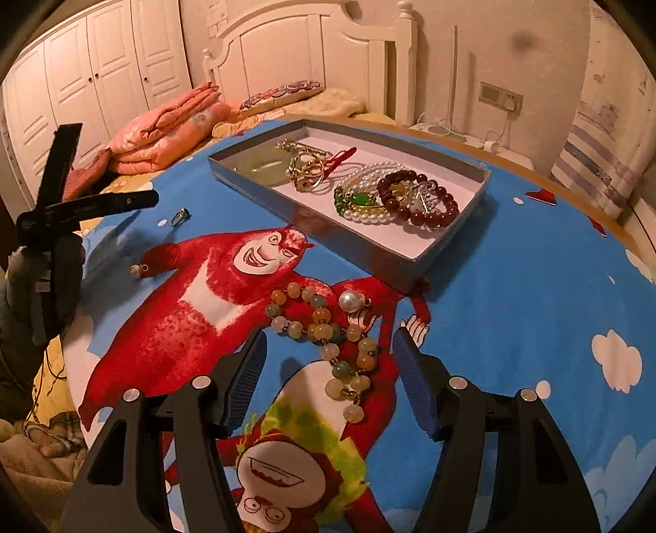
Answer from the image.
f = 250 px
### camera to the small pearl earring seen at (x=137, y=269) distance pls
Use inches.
7.2 inches

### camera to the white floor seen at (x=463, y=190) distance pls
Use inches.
9.2 inches

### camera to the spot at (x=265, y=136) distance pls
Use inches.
12.6 inches

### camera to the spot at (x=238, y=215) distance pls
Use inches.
9.1 inches

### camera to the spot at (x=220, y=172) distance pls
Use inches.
10.5 inches

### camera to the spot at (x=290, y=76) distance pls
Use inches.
41.2 inches

